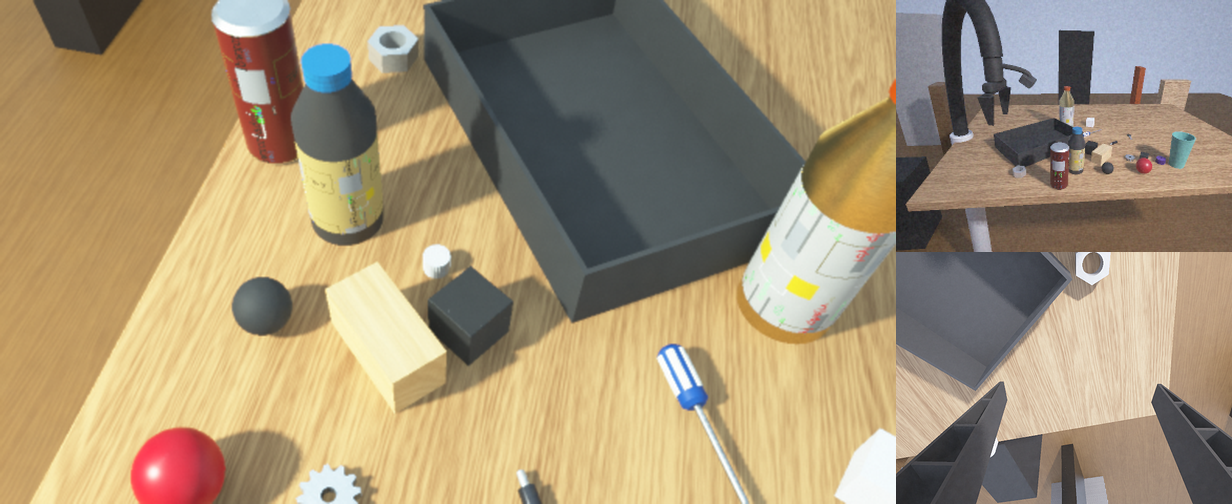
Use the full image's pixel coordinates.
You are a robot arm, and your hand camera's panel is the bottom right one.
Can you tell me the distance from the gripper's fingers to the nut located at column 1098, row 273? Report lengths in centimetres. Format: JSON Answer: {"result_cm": 17}
